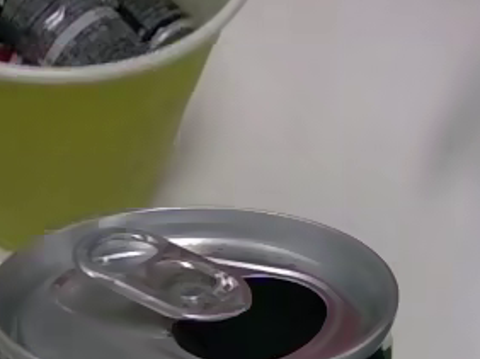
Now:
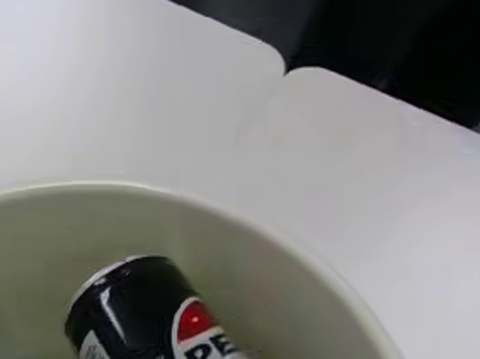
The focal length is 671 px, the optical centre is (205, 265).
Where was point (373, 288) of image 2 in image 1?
out of view
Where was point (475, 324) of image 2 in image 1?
[355, 29]
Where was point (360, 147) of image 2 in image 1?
out of view
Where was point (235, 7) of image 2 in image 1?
out of view
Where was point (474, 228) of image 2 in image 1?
out of view
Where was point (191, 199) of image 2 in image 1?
out of view
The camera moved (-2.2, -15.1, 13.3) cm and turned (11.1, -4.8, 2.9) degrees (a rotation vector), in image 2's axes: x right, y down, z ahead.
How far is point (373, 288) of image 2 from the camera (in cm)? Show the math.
Match in image 1: out of view, so can't triangulate
Estimated depth ≈ 51.9 cm
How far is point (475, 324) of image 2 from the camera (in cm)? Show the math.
Match in image 1: (355, 29)
Lens distortion: small
With the camera's turn undone = (355, 29) rotated by (-11.1, 4.8, -2.9) degrees = (398, 156)
Disparity in y = 156 - 324 = -168 px
Pixels from centre = 156 - 265 = -109 px
Depth = (focal length · move down - pixels from centre · move ahead) / disparity = (671 · (-15.1) - (-109) · 13.3) / (-168) = (-10132.1 - (-1449.7)) / (-168) = -8682.4 / (-168) = 51.7 cm
